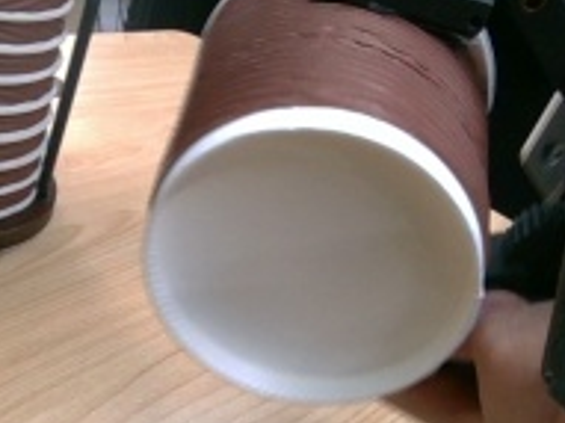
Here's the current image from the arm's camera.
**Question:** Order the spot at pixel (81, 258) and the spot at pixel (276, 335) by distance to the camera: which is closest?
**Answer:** the spot at pixel (276, 335)

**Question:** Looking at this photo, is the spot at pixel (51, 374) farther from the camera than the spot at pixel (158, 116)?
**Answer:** no

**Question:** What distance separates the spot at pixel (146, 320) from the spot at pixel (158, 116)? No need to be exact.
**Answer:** 0.23m

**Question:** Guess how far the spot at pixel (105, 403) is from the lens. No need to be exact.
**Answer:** 0.24m

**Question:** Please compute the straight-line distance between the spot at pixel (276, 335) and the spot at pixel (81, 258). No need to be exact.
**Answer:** 0.20m

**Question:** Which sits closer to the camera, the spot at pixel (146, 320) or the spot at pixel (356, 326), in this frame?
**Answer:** the spot at pixel (356, 326)

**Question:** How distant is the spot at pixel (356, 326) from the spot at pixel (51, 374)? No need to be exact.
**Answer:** 0.15m

